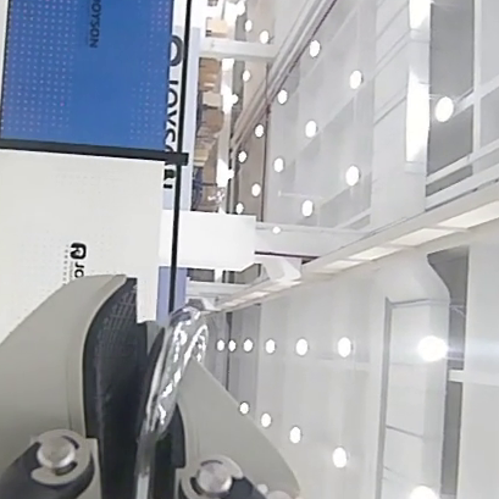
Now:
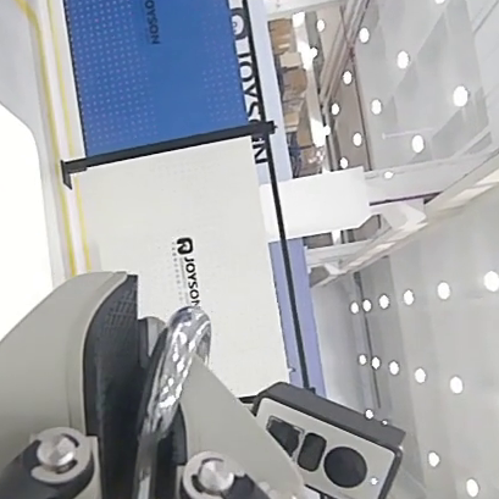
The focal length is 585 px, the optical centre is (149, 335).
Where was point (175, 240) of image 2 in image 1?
[69, 244]
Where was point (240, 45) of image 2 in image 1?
[173, 72]
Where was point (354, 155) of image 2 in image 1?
[249, 203]
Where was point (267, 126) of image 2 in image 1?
[182, 156]
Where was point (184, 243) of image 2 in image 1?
[78, 248]
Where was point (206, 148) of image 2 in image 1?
[118, 161]
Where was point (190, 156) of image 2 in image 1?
[100, 165]
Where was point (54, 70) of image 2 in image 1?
out of view
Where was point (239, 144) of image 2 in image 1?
[151, 166]
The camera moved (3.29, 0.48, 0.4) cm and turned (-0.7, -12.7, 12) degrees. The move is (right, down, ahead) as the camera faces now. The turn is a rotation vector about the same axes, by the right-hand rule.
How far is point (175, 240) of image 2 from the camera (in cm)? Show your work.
Match in image 1: (69, 244)
Lens distortion: small
Without the rotation = (69, 244) rotated by (0.7, 12.7, -12) degrees = (180, 243)
Parallax in x = 180 - 175 = 5 px, too small to triangulate
Depth by eye ≈ 333.3 cm
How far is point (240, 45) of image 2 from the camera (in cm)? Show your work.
Match in image 1: (173, 72)
Lens distortion: small
Without the rotation = (173, 72) rotated by (0.7, 12.7, -12) degrees = (247, 44)
Parallax in x = 247 - 240 = 7 px, too small to triangulate
Depth by eye ≈ 319.7 cm
